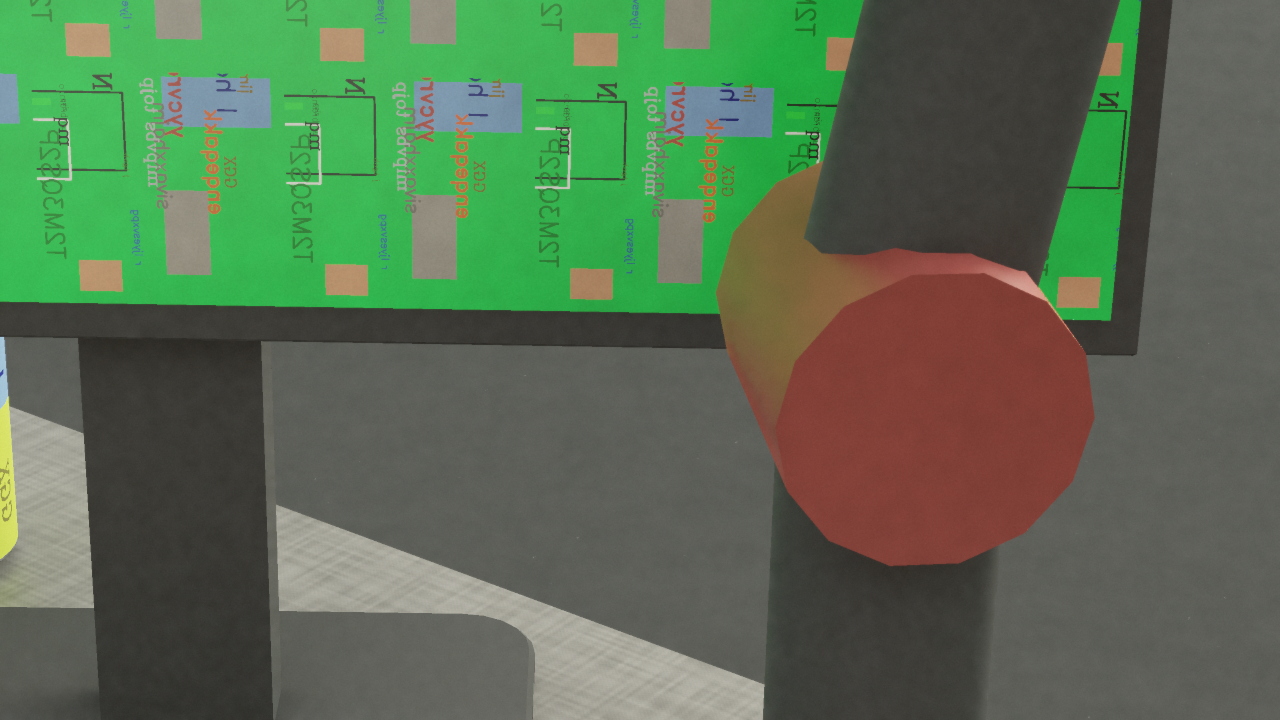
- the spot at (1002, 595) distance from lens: 2359 mm
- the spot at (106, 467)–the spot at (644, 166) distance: 194 mm
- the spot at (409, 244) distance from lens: 843 mm
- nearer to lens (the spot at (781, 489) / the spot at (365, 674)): the spot at (781, 489)
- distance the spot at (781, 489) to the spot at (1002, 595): 1651 mm
